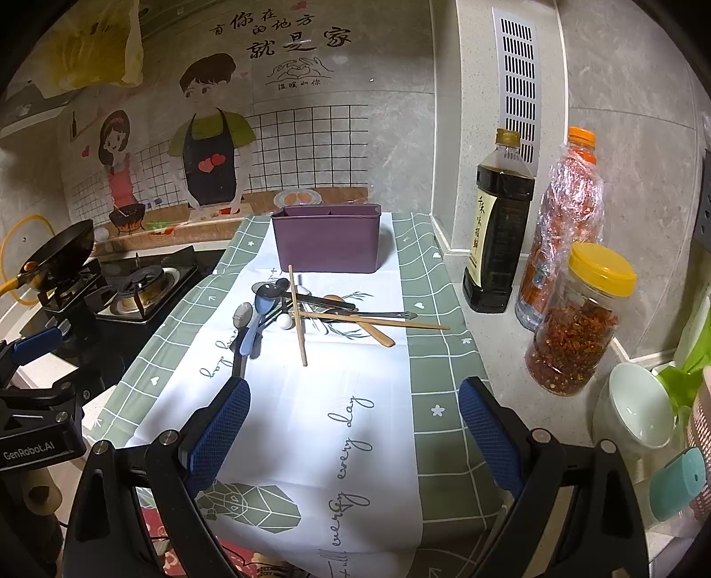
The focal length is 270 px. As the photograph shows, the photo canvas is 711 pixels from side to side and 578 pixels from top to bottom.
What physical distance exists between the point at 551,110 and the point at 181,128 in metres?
0.79

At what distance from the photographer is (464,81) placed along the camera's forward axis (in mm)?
275

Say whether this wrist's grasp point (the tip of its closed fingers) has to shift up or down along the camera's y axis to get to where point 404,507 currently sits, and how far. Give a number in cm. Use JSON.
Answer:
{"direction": "down", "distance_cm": 11.9}

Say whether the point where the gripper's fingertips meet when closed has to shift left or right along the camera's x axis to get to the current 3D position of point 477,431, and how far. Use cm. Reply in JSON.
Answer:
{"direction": "right", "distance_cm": 4.6}

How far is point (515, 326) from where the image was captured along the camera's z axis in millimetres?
352

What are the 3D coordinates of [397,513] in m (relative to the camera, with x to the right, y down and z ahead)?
(0.032, 0.158, 0.158)

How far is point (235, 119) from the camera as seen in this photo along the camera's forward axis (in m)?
0.48

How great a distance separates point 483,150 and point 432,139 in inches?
7.90

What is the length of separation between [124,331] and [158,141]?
1.722 feet

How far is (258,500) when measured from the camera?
0.17 metres

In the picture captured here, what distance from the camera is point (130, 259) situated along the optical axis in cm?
61.3

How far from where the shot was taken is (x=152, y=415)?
0.750ft

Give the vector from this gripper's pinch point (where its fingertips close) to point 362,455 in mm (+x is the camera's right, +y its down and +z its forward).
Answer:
(5, 97, 84)

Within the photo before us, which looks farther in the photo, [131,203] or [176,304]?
[131,203]

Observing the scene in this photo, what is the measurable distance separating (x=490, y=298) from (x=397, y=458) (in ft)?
0.86

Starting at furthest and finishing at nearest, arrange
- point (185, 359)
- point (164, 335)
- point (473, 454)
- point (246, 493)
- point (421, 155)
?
point (421, 155) → point (164, 335) → point (185, 359) → point (473, 454) → point (246, 493)

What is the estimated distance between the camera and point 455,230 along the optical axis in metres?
0.42

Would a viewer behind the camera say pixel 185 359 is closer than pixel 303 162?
Yes

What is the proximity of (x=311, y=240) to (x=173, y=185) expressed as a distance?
0.49 m

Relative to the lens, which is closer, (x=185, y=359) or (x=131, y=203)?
(x=185, y=359)

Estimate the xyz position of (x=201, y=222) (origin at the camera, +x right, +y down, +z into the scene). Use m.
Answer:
(-0.413, -0.214, 0.632)

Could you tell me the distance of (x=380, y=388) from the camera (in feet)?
0.92

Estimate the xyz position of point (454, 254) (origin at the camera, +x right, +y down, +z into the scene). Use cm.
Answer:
(16.5, -7.9, 42.9)

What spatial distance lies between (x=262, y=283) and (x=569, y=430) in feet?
1.65

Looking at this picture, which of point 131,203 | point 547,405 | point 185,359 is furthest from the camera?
point 131,203

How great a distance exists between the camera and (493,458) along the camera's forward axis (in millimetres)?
73

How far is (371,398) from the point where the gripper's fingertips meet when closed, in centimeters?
15.3
